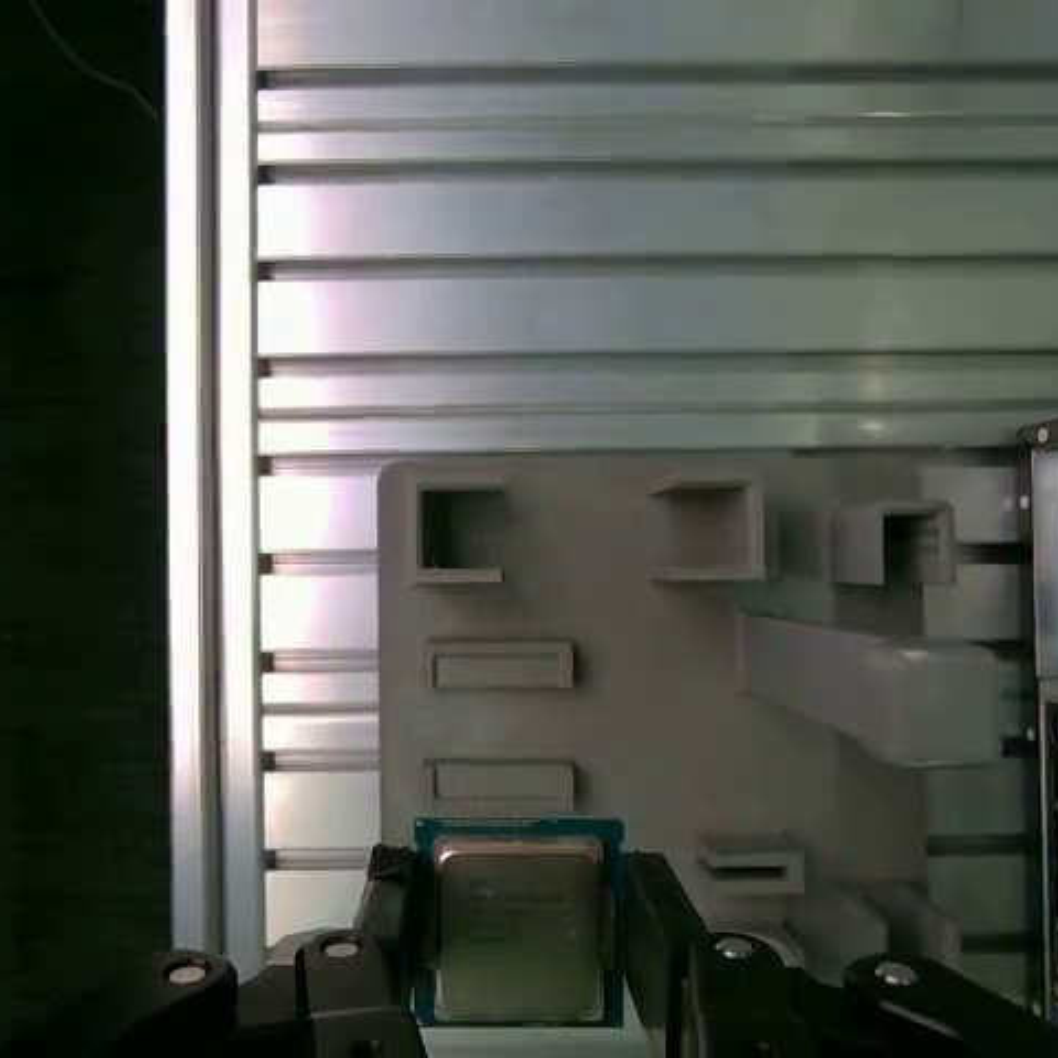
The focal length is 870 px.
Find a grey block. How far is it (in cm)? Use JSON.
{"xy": [922, 704], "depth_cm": 20.7}
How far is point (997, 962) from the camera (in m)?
0.35
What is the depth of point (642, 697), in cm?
34.5
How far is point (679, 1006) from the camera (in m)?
0.11
